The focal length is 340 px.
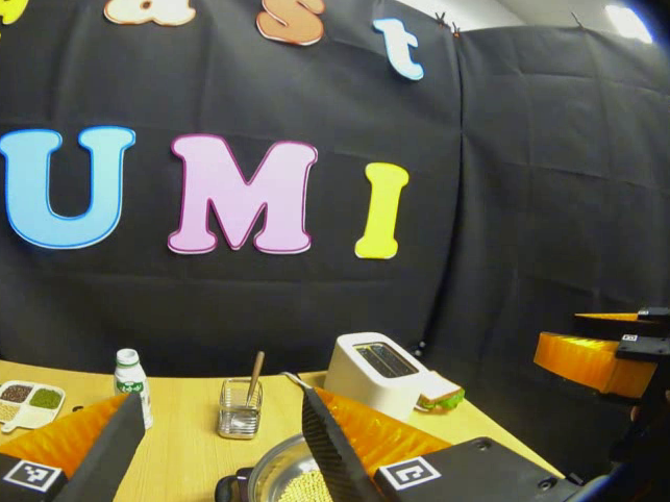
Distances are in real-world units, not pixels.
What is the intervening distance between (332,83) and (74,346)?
3.335ft

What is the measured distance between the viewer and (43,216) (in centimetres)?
51.2

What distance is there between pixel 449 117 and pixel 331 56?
45.0 cm

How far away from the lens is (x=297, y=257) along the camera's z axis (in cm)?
83.1

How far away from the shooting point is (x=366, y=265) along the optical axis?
0.932 meters

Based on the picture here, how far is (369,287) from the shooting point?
957 millimetres

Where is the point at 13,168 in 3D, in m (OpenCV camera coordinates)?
(-0.676, -0.215, 0.448)

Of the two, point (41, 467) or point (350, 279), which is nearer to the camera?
point (41, 467)

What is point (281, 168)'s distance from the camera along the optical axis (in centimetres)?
75.6

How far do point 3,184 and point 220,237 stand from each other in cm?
54.2

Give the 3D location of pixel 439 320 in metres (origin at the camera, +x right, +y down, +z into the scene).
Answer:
(0.370, 0.259, 1.089)

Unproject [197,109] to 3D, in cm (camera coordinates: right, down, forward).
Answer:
(-28.6, -36.6, 64.1)

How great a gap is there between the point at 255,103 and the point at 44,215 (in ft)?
1.897

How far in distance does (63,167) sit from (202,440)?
710 millimetres

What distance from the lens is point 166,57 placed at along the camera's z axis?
0.570m

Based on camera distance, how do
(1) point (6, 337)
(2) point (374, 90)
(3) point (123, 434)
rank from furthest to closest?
(2) point (374, 90) > (1) point (6, 337) > (3) point (123, 434)

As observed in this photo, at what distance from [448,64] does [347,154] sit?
62.6 centimetres

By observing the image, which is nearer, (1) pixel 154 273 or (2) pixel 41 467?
(2) pixel 41 467

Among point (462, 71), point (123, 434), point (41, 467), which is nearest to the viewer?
point (41, 467)

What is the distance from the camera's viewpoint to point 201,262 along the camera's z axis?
724 millimetres

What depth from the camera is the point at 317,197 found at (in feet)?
2.696

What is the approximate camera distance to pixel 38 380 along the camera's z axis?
1.519 feet
